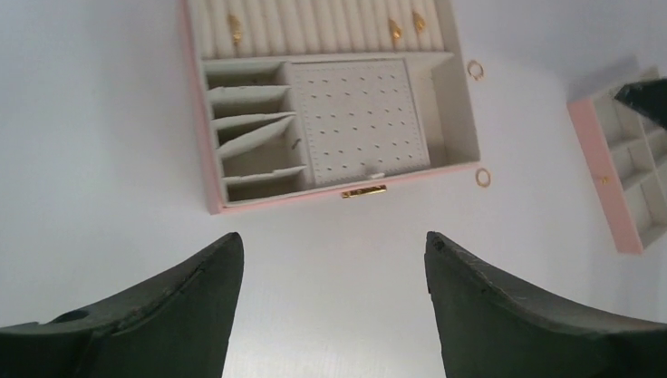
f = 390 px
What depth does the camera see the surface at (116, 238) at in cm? 30.6
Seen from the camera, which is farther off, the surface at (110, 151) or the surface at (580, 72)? surface at (580, 72)
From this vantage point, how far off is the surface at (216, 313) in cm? 11.5
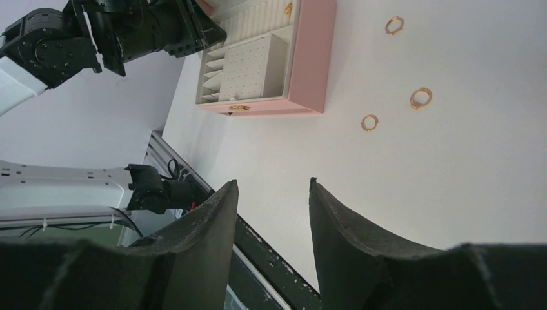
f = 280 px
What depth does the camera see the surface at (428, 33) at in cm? 32.1
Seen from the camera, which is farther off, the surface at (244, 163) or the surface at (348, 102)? surface at (244, 163)
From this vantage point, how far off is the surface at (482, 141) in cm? 27.4
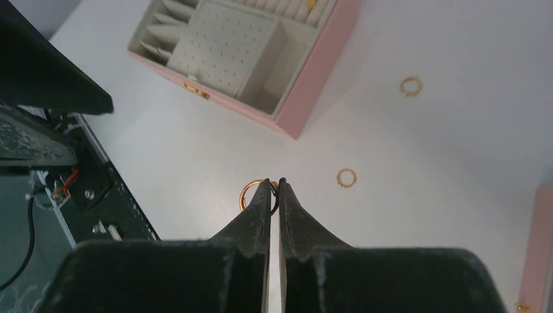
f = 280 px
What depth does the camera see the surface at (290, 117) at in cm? 29.9
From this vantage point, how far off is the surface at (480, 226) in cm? 27.4
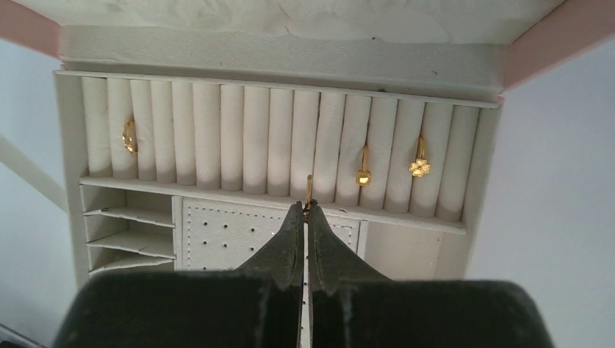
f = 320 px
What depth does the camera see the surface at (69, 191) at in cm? 18.2
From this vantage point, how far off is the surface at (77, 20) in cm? 15.2
